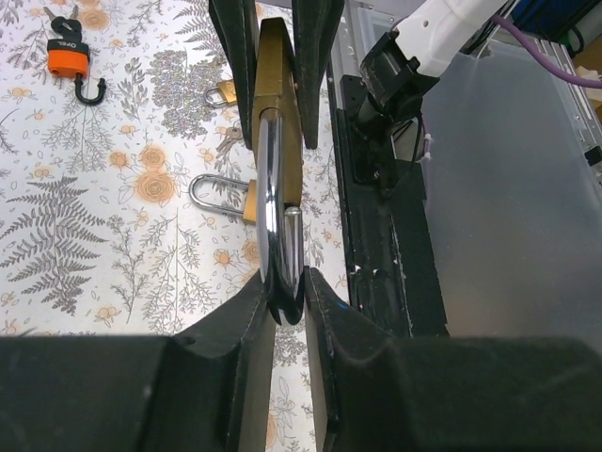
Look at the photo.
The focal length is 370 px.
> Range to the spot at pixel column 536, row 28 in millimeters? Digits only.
2228
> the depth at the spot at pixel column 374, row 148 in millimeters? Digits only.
541
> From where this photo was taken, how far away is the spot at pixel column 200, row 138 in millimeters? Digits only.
480
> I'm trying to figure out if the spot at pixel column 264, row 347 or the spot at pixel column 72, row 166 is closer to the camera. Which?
spot at pixel column 264, row 347
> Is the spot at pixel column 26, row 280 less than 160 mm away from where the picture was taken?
no
